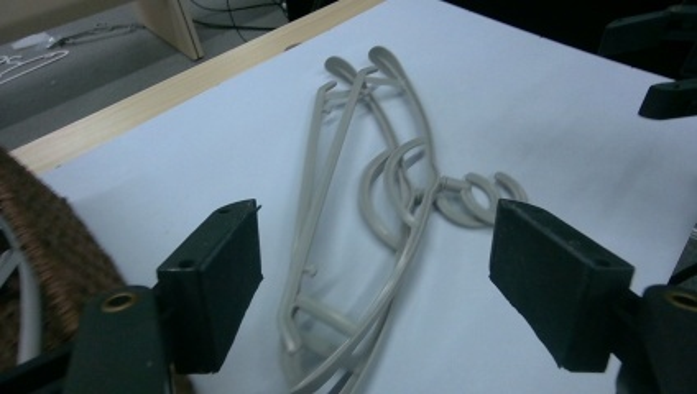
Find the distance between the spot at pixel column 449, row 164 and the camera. 36.7cm.
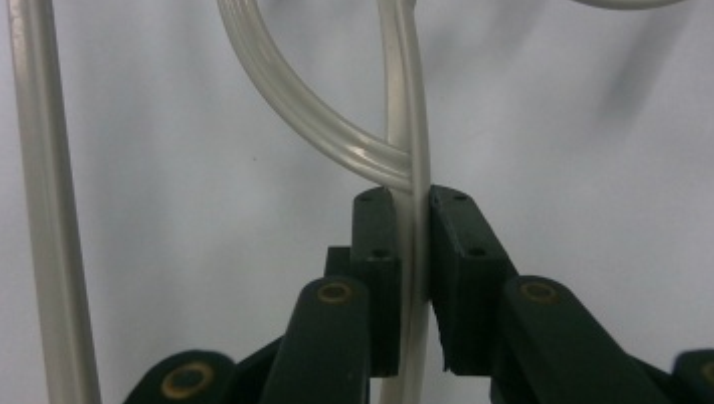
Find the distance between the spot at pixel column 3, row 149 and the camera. 14.0cm.
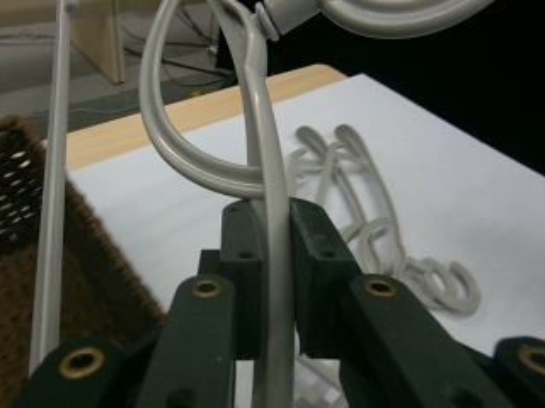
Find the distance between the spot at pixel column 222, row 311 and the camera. 6.3cm.
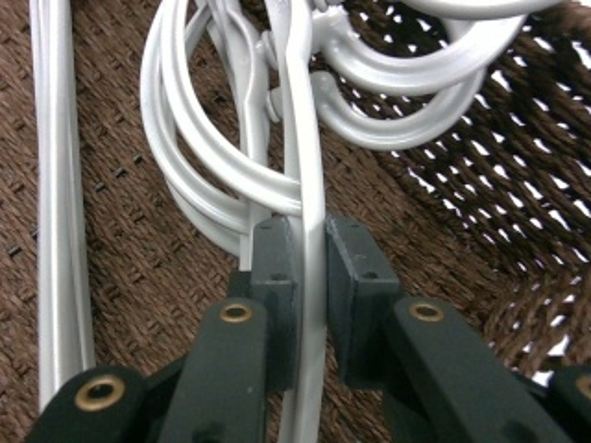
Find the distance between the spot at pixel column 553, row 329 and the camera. 17.0cm.
